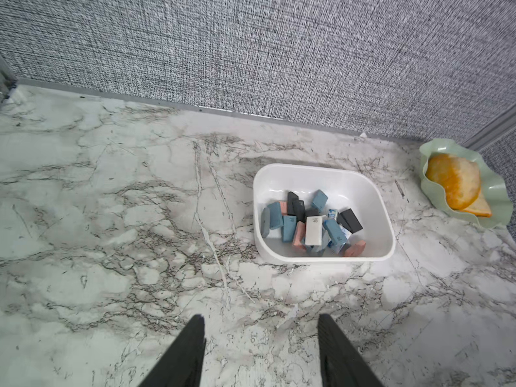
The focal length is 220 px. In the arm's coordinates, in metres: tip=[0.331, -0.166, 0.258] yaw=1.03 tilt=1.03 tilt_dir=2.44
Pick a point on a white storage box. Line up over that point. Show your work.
White storage box: pixel (352, 191)
Going straight down, the gripper lands at: (212, 336)
Offset right in the image: about 0.248 m
Offset up in the image: about 0.233 m
Image right, in the arm's axes = (cos(yaw), sin(yaw)) = (cos(1.03), sin(1.03)) = (0.515, 0.857)
Image up, in the arm's axes = (-sin(yaw), cos(yaw)) = (-0.857, 0.515)
Move = offset right * image right + offset up * image up = 0.248 * (0.515, 0.857) + 0.233 * (-0.857, 0.515) = (-0.072, 0.333) m
Target = tip + move = (0.331, -0.166) + (-0.072, 0.333) = (0.259, 0.167) m
Length of the move = sqrt((-0.072)^2 + 0.333^2) = 0.341 m
Lined up before moving (within 0.02 m)? 0.341 >= 0.02, so no
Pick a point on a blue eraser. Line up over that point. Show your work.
Blue eraser: pixel (275, 206)
Going straight down, the gripper lands at: (212, 336)
Offset right in the image: about 0.092 m
Offset up in the image: about 0.187 m
Image right, in the arm's axes = (cos(yaw), sin(yaw)) = (cos(1.03), sin(1.03)) = (0.515, 0.857)
Image up, in the arm's axes = (-sin(yaw), cos(yaw)) = (-0.857, 0.515)
Move = offset right * image right + offset up * image up = 0.092 * (0.515, 0.857) + 0.187 * (-0.857, 0.515) = (-0.113, 0.175) m
Target = tip + move = (0.331, -0.166) + (-0.113, 0.175) = (0.218, 0.009) m
Length of the move = sqrt((-0.113)^2 + 0.175^2) = 0.208 m
Lined up before moving (within 0.02 m)? 0.208 >= 0.02, so no
